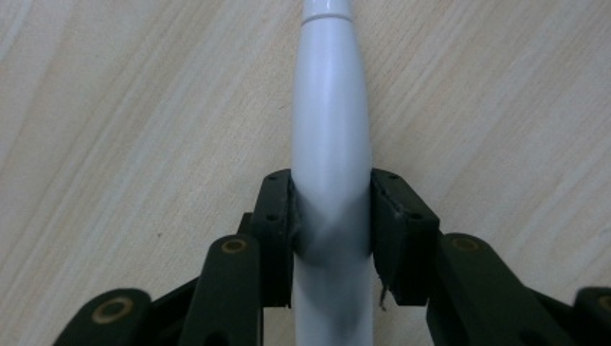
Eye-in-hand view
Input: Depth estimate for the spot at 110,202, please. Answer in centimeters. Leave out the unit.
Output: 11.6
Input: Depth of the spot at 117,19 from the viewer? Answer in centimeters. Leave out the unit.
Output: 11.2
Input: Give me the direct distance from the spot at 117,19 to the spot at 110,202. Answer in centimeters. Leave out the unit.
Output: 6.7
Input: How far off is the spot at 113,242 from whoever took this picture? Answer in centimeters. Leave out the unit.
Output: 11.7
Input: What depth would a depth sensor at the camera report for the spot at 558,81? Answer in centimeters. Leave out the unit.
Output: 10.6
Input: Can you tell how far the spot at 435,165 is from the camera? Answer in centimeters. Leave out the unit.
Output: 11.0
